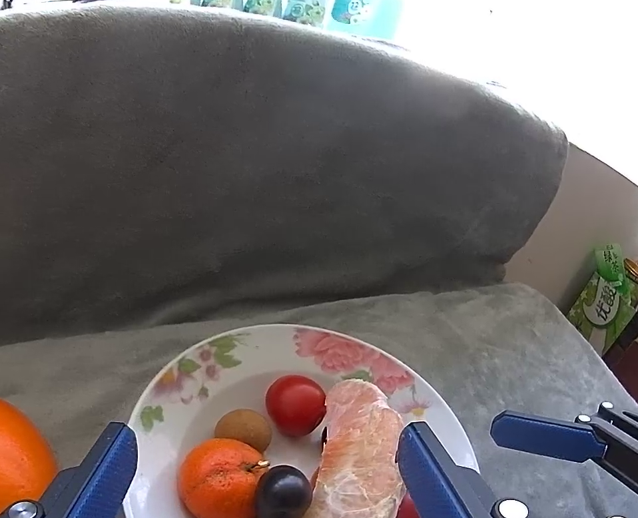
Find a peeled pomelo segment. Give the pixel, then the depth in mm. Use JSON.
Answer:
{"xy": [345, 491], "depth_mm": 136}

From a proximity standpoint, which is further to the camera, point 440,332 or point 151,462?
point 440,332

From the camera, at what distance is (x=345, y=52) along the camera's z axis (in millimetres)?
230

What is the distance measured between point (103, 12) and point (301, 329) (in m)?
0.21

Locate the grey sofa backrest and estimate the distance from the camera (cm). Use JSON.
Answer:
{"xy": [176, 155], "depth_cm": 21.4}

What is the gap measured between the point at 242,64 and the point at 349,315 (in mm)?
194

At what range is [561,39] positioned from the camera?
4.278ft

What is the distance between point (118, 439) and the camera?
0.09m

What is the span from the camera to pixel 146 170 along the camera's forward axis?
211 mm

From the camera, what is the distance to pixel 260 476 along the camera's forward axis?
151mm

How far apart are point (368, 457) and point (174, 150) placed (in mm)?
184

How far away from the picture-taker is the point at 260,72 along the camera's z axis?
211 mm

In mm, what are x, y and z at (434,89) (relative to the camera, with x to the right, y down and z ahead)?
(87, -126, 276)

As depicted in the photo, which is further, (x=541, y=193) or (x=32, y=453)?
(x=541, y=193)

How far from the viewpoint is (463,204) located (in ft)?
1.17

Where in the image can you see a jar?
[637,271]

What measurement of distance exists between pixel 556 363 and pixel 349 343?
0.792 ft

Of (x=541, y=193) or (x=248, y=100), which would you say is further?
(x=541, y=193)

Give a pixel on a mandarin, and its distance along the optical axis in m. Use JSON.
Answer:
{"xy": [216, 481], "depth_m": 0.140}

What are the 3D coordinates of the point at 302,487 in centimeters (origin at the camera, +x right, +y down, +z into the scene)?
(-0.4, 8.6, 13.7)

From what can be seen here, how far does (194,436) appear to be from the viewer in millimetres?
176
